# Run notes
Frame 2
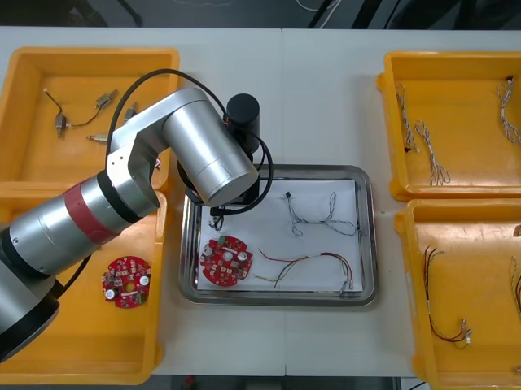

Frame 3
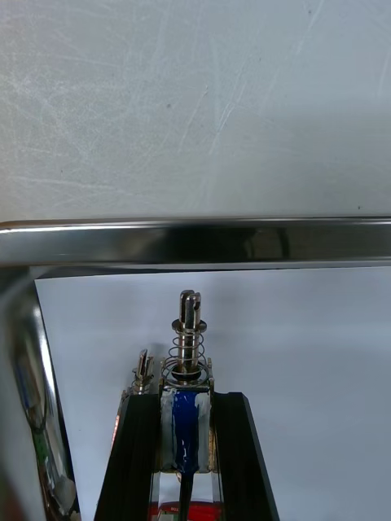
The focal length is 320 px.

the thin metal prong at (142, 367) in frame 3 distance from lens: 122 millimeters
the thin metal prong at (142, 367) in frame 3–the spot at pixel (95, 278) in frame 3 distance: 39 millimeters
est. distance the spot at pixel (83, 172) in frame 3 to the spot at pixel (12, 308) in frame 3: 54 millimeters
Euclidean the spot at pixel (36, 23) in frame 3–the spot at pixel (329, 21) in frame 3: 87 millimeters
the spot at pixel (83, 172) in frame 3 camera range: 106 millimeters
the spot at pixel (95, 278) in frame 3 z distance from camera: 114 millimeters
